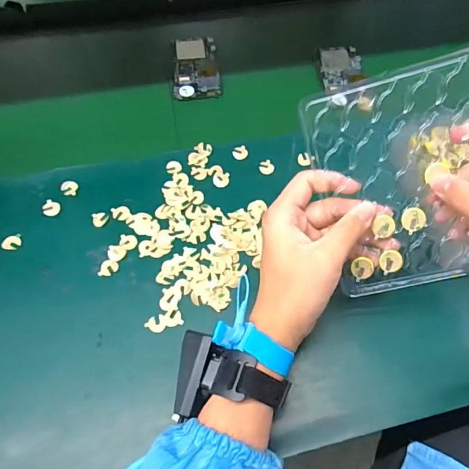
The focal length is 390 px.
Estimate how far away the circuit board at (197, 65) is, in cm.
55.6
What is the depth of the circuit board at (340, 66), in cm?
56.8
